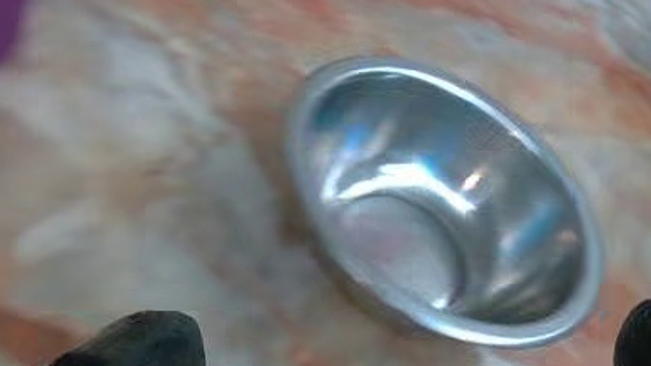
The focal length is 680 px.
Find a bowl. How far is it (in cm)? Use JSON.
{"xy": [443, 209], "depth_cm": 26.9}
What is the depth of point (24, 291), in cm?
18.7
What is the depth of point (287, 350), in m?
0.212
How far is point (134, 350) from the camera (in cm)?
8.0
